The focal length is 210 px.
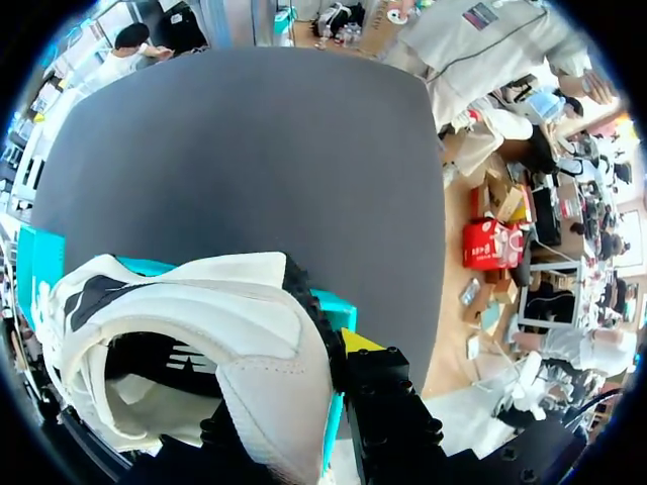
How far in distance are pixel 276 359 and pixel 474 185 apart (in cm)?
179.6

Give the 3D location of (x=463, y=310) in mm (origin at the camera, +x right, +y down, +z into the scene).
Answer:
(988, 442, 1209)

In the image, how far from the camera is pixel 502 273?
1.101 m

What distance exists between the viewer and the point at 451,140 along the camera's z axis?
1255 mm

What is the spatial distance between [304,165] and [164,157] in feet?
1.023

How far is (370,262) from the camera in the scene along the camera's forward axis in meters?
0.371

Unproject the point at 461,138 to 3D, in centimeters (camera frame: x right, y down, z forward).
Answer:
(94.6, -73.6, 108.5)

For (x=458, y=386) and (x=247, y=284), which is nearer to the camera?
(x=247, y=284)

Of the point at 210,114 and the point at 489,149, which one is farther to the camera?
the point at 489,149

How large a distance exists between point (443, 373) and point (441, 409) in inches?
15.22

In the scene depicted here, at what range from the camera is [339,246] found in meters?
0.366

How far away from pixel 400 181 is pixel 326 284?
0.252 metres

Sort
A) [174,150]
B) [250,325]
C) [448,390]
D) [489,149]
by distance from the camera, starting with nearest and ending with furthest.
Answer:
[250,325] → [174,150] → [489,149] → [448,390]

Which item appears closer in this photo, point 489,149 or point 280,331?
point 280,331

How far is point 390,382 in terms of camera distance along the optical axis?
6.8 centimetres

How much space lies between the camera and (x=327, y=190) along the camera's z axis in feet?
1.226

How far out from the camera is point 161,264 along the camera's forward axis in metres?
0.273

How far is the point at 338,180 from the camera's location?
37.9cm

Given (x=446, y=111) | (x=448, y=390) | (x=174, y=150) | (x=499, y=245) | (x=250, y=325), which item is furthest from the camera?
(x=448, y=390)

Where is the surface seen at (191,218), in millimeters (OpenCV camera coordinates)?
(-237, -52, 335)

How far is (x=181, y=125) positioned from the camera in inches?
13.70

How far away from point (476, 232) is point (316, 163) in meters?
1.242

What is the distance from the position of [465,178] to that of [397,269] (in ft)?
4.849
